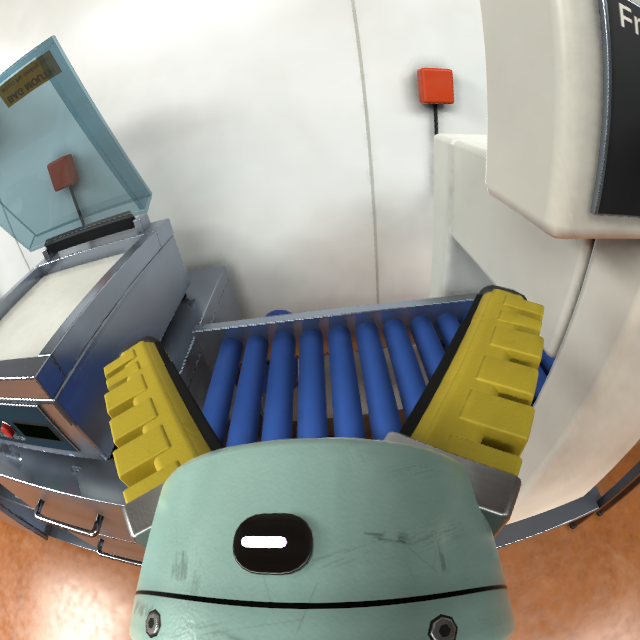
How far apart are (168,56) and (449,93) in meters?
0.671

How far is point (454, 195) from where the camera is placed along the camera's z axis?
449 millimetres

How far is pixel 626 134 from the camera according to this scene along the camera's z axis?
0.265ft

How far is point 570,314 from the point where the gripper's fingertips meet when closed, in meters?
0.248

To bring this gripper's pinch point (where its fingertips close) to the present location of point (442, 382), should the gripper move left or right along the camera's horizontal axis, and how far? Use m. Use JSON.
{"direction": "right", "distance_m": 0.030}

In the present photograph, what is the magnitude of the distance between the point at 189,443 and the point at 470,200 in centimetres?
44.6

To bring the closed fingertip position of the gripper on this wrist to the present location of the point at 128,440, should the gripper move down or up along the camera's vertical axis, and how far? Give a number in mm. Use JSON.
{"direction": "down", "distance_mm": 22}

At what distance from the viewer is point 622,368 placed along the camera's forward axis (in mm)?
176

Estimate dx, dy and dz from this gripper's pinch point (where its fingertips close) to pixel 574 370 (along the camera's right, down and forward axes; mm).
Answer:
(219, 34, 106)

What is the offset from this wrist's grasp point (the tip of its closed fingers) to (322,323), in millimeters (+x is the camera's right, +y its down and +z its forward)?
(5, -3, 466)

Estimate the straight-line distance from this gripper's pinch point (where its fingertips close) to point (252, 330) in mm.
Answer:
486

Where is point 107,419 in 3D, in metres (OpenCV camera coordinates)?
(-0.315, 0.147, 0.406)

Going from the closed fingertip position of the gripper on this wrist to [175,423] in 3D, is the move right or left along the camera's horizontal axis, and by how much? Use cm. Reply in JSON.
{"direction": "left", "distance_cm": 3.5}

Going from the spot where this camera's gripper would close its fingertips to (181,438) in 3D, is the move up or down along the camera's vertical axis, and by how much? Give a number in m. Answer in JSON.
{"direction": "down", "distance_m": 0.018}

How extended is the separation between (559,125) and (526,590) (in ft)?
4.409

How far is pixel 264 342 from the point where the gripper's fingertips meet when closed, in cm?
47.7

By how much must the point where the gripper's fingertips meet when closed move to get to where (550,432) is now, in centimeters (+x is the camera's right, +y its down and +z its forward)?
(22.9, 10.2, 14.2)

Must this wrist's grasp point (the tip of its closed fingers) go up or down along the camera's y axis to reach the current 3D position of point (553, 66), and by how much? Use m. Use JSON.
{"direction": "up", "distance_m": 0.110}

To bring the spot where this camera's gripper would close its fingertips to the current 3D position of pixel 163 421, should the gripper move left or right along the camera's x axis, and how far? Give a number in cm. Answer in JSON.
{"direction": "left", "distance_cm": 3.9}

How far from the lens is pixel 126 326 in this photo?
1.619 feet
